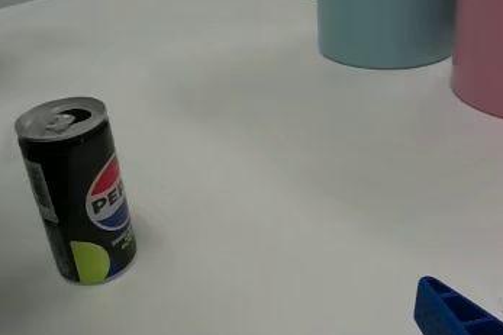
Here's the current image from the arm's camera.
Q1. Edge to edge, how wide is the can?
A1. around 5.0 cm

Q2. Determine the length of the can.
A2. around 11.4 cm

